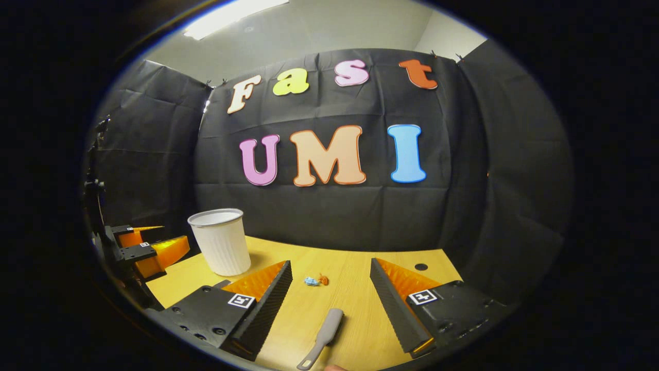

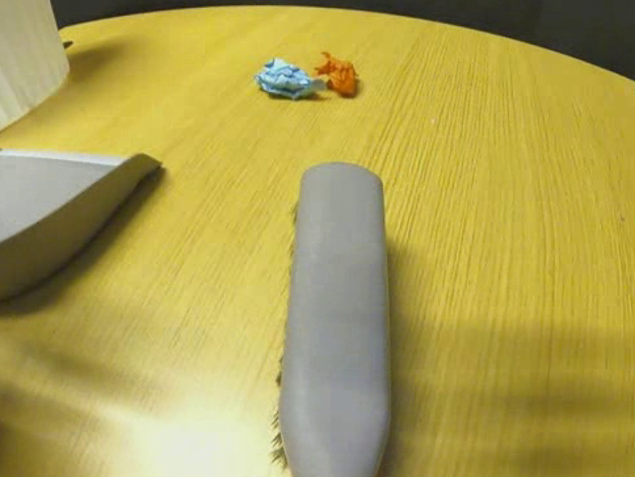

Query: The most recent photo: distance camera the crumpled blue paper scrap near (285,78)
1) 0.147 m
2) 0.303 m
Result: 2) 0.303 m
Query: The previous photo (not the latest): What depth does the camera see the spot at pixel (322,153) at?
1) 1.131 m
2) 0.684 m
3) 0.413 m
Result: 2) 0.684 m
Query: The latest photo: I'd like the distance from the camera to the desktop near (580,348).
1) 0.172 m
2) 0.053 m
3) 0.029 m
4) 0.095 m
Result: 1) 0.172 m
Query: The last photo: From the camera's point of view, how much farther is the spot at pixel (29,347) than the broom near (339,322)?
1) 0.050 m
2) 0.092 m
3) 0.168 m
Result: 1) 0.050 m
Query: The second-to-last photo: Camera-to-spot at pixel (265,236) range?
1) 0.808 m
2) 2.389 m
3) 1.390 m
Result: 1) 0.808 m
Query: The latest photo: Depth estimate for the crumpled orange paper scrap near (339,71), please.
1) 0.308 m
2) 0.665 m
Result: 1) 0.308 m
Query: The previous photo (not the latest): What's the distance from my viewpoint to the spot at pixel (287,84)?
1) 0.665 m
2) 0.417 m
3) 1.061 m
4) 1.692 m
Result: 1) 0.665 m
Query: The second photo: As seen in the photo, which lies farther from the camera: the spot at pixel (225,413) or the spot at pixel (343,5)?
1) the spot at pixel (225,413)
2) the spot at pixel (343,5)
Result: 2) the spot at pixel (343,5)
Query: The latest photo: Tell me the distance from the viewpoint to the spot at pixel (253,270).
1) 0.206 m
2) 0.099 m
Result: 1) 0.206 m
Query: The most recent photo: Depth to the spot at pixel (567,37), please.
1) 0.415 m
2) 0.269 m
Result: 1) 0.415 m
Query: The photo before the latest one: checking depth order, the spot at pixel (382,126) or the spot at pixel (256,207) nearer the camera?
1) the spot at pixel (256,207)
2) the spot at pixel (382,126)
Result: 2) the spot at pixel (382,126)
